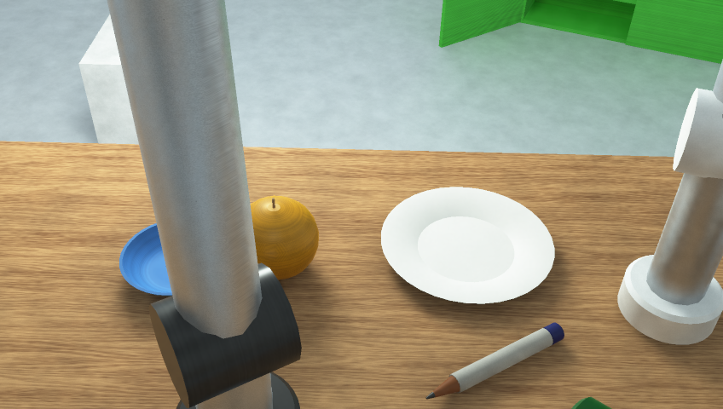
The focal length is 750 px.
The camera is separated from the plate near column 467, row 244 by 74.5cm.
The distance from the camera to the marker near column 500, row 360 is 61.9cm.
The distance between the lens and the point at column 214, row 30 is 35.5cm.
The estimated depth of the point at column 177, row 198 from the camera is 39.7cm.
